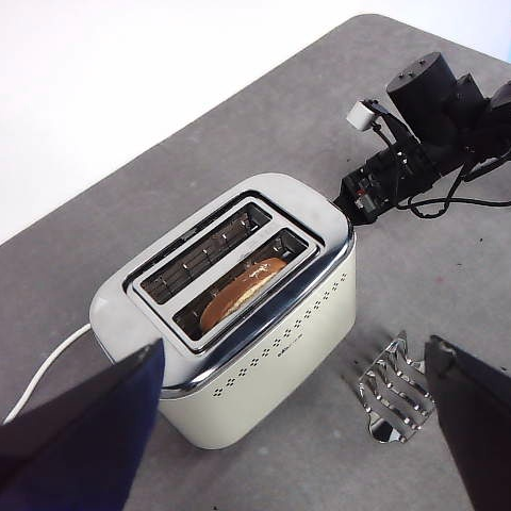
How far do I shift left or right to line up with the bread located at column 248, row 283?
Answer: 4.3 cm to the left
would 40 cm of forward travel leave the gripper short of the bread located at column 248, row 283
Yes or no?
Answer: no
